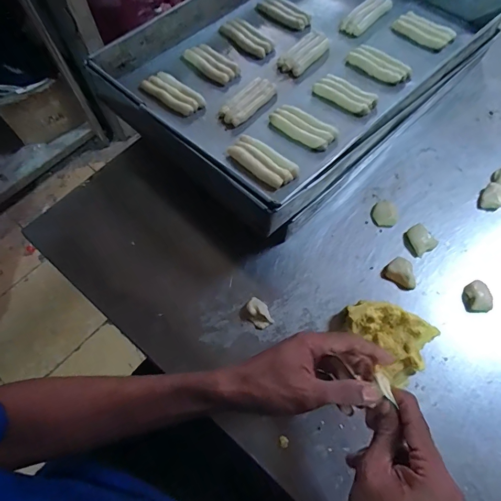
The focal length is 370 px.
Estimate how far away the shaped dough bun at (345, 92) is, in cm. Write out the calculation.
Endpoints: (317, 81), (373, 108)
True size: about 10.1 cm
Apparent size = sqrt((373 - 317)^2 + (108 - 81)^2) = 62 px
Distance from the camera = focal length * true size / apparent size = 370 * 10.1 / 62 = 60.3 cm
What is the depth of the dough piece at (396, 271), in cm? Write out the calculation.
Endpoints: (384, 266), (416, 286)
True size: about 5.3 cm
Apparent size = sqrt((416 - 384)^2 + (286 - 266)^2) = 38 px
Distance from the camera = focal length * true size / apparent size = 370 * 5.3 / 38 = 51.6 cm
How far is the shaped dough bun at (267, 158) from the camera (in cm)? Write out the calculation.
Endpoints: (234, 142), (291, 180)
True size: about 9.9 cm
Apparent size = sqrt((291 - 234)^2 + (180 - 142)^2) = 69 px
Distance from the camera = focal length * true size / apparent size = 370 * 9.9 / 69 = 53.1 cm
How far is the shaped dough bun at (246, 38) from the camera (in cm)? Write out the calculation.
Endpoints: (226, 22), (267, 54)
True size: about 9.5 cm
Apparent size = sqrt((267 - 226)^2 + (54 - 22)^2) = 52 px
Distance from the camera = focal length * true size / apparent size = 370 * 9.5 / 52 = 67.6 cm
